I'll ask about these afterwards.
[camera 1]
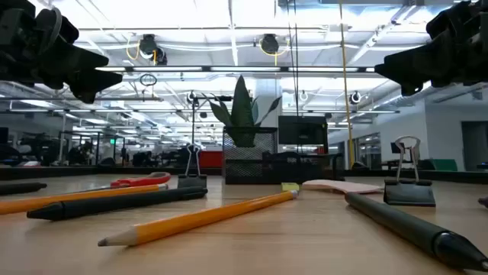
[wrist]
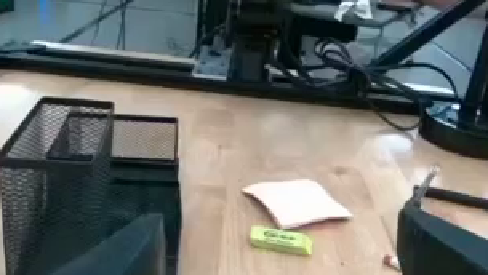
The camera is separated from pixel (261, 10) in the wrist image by 28.0 inches.
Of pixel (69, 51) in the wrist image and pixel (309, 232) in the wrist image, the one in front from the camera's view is pixel (309, 232) in the wrist image.
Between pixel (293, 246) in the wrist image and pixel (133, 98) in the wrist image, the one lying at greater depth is pixel (133, 98) in the wrist image.
